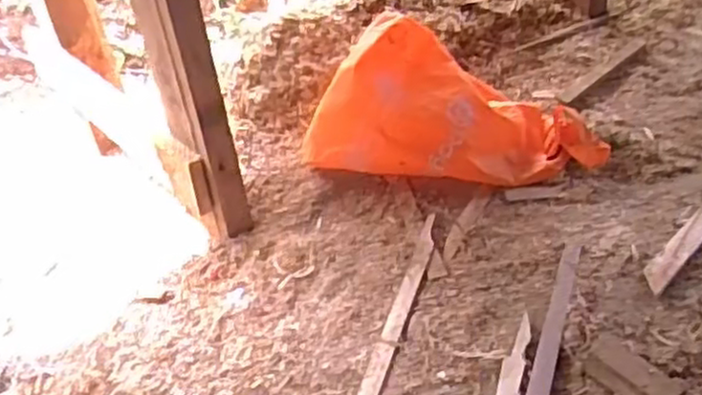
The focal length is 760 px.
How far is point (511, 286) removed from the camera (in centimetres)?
99.8

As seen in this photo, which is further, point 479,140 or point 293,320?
point 479,140

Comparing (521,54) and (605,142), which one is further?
(521,54)

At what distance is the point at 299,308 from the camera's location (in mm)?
1014

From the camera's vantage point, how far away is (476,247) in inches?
42.30

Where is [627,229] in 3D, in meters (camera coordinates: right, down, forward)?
(0.390, 0.045, 1.055)

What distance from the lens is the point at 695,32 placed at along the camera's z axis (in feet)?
4.970

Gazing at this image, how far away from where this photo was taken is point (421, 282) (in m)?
1.017

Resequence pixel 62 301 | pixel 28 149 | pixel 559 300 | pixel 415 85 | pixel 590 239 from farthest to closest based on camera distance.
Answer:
1. pixel 28 149
2. pixel 62 301
3. pixel 415 85
4. pixel 590 239
5. pixel 559 300

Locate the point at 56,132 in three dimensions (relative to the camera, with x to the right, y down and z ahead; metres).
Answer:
(-0.910, -0.202, 2.431)

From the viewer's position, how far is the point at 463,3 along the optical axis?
1.449 m

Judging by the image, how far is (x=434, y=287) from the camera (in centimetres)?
101.0

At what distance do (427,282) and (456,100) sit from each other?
0.309m

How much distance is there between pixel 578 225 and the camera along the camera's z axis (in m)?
1.079

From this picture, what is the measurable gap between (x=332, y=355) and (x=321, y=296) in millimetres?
99

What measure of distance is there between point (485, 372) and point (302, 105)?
1.802ft

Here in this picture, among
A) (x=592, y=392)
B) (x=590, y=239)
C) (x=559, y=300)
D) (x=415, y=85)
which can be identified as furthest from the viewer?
(x=415, y=85)

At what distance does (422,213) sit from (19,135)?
1.738m

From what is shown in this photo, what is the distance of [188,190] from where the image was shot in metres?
1.093

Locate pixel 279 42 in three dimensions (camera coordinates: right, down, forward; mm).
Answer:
(-116, -254, 1262)

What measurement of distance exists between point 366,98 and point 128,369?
502 mm

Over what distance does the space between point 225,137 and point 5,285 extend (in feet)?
2.013

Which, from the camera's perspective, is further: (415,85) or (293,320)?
(415,85)
